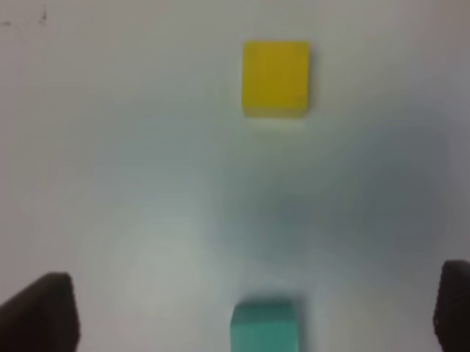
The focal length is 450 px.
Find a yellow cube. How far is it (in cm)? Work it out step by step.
Location: (276, 78)
Edges: (274, 117), (276, 41)
Size in pixels = √((276 - 274)² + (117 - 41)²) = 76 px
Real size ≈ 4.7 cm
Distance from the camera = focal length · real size / size in pixels = 450 · 4.7 / 76 = 27.8 cm
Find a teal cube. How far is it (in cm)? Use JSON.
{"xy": [264, 327], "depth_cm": 26.5}
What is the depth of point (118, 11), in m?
0.313
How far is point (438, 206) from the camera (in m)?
0.287
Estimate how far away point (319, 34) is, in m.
0.306
